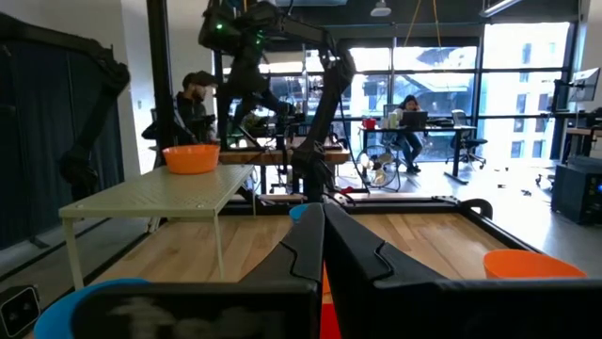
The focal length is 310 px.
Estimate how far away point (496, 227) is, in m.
0.639
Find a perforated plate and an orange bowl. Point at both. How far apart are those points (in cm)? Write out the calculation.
Perforated plate: at (162, 194), depth ≈ 47.8 cm
Orange bowl: at (191, 159), depth ≈ 62.5 cm
Gap across the image ≈ 5.9 cm
Depth gap = 62.5 − 47.8 = 14.7 cm
Total distance = √(gap across the image² + depth gap²) = √(5.9² + 14.7²) = 15.8 cm
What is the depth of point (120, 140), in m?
3.354
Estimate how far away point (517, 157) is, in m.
4.380
